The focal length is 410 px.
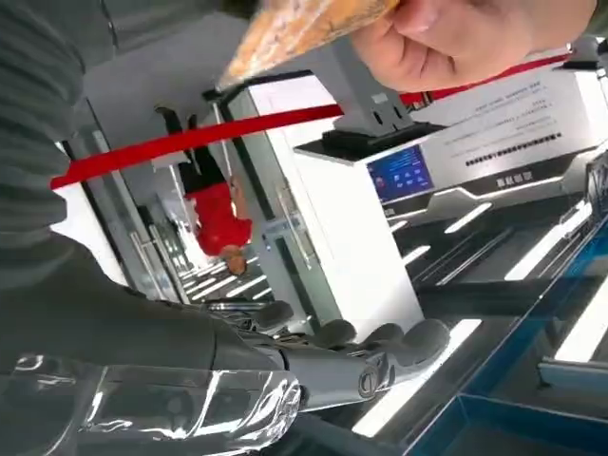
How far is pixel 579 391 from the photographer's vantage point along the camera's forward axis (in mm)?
2134

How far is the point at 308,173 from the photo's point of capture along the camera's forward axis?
331.3 centimetres

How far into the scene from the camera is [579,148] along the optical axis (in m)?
5.218

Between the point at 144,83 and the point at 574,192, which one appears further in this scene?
the point at 574,192

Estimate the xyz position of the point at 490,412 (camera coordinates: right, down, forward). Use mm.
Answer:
(1029, 1021, 2153)

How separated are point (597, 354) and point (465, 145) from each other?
478.0cm

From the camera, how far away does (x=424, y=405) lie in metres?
2.608

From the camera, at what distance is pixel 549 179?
5500 mm

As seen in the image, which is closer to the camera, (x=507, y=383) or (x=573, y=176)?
(x=507, y=383)

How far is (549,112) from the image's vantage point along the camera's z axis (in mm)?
5363

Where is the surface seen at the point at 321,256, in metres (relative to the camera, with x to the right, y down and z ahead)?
(0.148, 0.225, 3.285)

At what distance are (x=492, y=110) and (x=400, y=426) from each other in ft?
16.729

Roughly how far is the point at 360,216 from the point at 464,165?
3.921m

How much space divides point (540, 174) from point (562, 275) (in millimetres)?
3159

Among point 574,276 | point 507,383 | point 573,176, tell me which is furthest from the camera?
point 573,176

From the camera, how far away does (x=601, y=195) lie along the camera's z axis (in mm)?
3613

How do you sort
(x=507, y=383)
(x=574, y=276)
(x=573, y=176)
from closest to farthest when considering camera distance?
(x=507, y=383) < (x=574, y=276) < (x=573, y=176)

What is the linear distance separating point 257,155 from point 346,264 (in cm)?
116.1

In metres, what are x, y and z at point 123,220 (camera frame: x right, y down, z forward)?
(-1.246, -0.048, 2.973)

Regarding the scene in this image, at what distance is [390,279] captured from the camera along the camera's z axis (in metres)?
3.526

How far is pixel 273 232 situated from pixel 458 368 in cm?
187.7

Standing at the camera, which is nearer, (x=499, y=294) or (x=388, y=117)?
(x=388, y=117)

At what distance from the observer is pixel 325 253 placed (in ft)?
10.847
